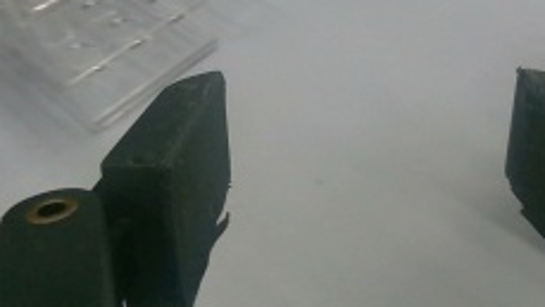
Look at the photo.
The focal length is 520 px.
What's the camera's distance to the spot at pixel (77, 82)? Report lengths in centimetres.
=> Maybe 23.8cm.
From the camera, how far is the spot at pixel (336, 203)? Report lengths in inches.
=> The depth is 8.6in.
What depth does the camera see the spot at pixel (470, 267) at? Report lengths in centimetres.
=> Maybe 19.4cm.
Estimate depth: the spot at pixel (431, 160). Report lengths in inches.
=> Depth: 8.9in.
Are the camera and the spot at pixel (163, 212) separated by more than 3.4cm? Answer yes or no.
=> yes
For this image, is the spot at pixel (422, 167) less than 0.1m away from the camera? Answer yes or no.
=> no
